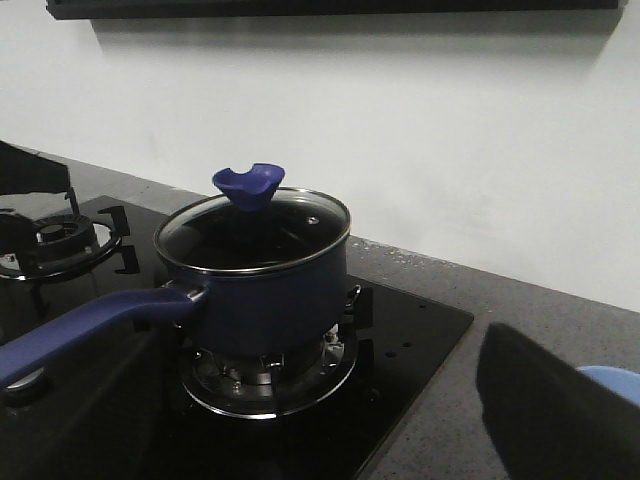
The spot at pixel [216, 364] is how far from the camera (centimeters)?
46.9

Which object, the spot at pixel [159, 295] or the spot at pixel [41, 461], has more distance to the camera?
spot at pixel [159, 295]

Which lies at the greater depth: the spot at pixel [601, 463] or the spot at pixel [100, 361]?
spot at pixel [100, 361]

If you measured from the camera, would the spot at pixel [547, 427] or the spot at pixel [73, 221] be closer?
spot at pixel [547, 427]

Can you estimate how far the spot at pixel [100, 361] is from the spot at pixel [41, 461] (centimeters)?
3.0

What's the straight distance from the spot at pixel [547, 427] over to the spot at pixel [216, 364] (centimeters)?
41.9

